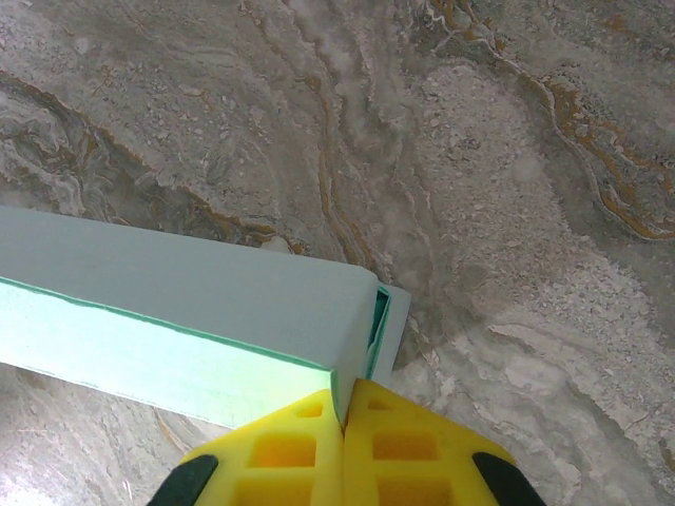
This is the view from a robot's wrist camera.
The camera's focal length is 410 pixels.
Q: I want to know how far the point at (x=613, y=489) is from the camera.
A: about 6.8 inches
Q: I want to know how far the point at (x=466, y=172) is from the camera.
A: about 7.6 inches
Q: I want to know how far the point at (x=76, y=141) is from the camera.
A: about 9.6 inches
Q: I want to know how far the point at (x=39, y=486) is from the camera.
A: about 9.3 inches
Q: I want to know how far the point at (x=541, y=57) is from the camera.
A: about 7.4 inches
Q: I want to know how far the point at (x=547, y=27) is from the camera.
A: about 7.4 inches
